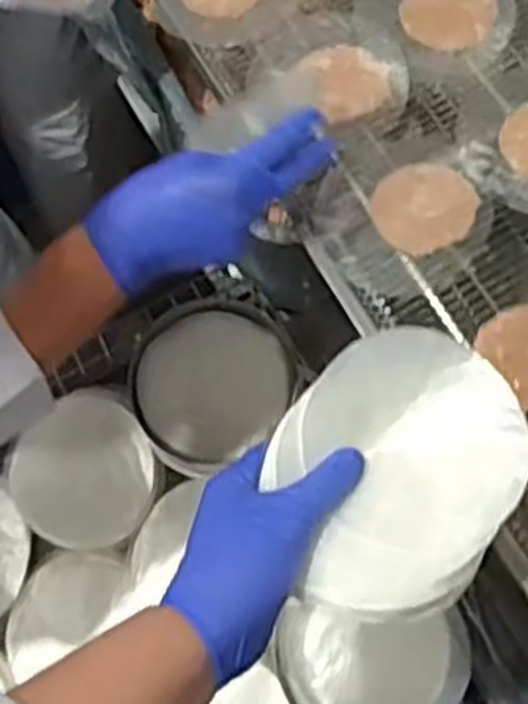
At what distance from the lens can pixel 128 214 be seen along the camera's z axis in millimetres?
593

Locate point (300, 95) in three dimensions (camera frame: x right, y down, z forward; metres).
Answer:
(0.027, -0.190, 0.681)

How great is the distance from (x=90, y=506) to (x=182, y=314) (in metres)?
0.189

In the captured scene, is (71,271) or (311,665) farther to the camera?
(311,665)

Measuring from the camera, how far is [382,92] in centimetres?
68.6

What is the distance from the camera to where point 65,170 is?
1.175 meters

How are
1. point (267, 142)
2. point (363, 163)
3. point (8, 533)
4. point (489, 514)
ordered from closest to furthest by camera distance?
point (489, 514)
point (267, 142)
point (363, 163)
point (8, 533)

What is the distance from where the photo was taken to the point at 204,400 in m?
0.853

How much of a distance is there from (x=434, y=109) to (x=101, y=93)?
581 millimetres

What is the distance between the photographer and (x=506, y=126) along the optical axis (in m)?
0.671

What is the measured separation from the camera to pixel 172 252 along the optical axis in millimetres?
599

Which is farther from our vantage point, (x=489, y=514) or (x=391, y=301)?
(x=391, y=301)

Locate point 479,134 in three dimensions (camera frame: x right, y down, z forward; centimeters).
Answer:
(15.7, -15.8, 67.1)

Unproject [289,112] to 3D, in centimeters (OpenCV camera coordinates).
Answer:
(1.7, -16.1, 62.0)

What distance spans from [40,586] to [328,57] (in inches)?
20.41

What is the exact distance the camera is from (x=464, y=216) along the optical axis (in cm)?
65.1

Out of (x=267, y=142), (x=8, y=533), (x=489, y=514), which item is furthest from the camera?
(x=8, y=533)

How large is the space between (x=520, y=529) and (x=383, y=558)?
13.0 cm

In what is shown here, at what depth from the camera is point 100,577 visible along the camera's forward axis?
2.858 ft

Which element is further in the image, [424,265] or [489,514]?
[424,265]

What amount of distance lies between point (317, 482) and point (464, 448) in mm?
83

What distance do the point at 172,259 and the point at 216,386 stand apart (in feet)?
0.915

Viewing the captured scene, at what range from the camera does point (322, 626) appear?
77.8 centimetres
